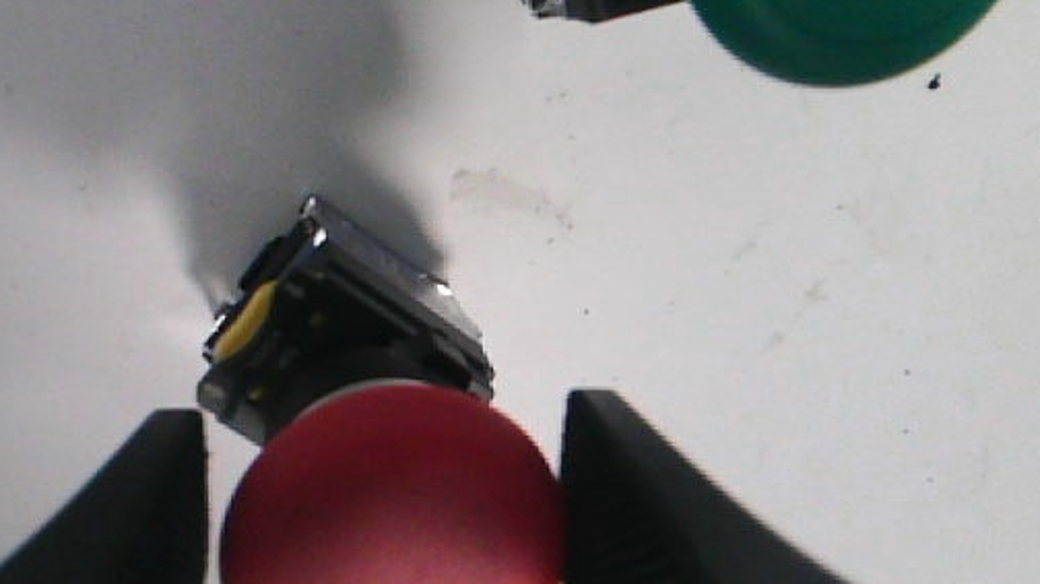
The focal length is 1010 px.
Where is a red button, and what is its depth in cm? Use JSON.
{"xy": [395, 525], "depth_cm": 10.9}
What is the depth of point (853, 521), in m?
0.227
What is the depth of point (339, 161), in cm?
18.7
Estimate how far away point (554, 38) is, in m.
0.186
